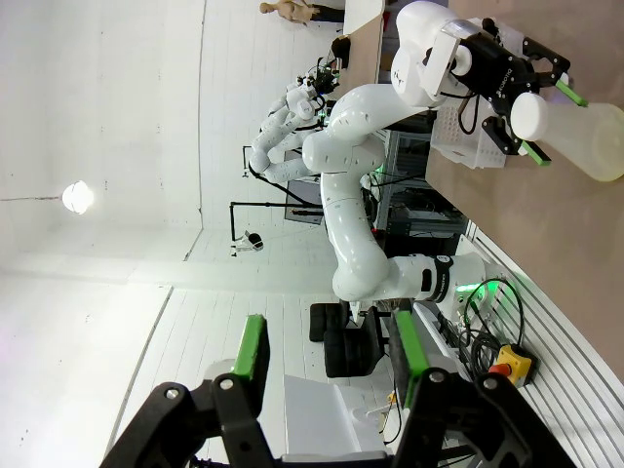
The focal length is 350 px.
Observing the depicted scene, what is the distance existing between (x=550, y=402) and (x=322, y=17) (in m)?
3.782

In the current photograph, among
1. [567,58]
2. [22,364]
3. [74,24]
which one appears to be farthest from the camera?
[74,24]

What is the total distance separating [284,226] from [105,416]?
3.058m

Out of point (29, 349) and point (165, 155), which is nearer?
point (29, 349)

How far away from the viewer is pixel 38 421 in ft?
5.307

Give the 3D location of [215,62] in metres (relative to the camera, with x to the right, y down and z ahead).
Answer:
(-1.079, -1.926, 3.460)

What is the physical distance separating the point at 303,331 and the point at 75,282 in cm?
237.9

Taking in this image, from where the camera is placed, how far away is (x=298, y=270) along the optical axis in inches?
156.40

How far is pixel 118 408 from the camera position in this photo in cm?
195.8

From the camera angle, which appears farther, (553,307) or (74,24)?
(74,24)

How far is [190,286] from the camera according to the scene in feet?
11.083

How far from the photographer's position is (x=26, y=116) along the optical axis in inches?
121.90

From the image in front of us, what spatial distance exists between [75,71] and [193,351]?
345.4 cm

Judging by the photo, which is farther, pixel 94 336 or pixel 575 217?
pixel 94 336

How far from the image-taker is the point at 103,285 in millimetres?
3106

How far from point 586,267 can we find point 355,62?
1988mm

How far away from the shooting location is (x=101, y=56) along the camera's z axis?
3.157 meters

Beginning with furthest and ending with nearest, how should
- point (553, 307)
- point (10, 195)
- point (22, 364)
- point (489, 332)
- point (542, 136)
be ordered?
point (10, 195)
point (22, 364)
point (489, 332)
point (553, 307)
point (542, 136)

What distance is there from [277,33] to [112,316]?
330.9cm

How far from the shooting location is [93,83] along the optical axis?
10.766 ft

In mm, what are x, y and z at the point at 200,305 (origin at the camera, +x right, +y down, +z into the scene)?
(-1059, 628, 3140)

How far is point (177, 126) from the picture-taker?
146.32 inches

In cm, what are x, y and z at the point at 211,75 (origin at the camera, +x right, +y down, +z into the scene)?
(-113.8, -179.6, 351.4)
